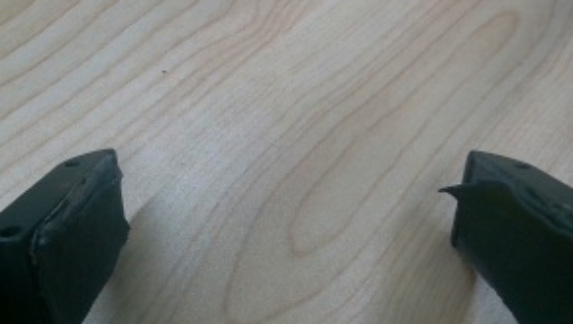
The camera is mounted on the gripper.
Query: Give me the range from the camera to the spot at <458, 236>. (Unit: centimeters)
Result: 10 centimeters
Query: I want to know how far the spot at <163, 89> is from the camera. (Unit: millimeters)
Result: 119 millimeters
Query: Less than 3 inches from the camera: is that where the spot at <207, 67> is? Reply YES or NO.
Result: NO
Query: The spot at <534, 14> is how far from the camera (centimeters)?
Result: 14 centimeters
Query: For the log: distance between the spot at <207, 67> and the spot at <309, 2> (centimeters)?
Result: 4 centimeters
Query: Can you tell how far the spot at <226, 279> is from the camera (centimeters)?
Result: 10 centimeters
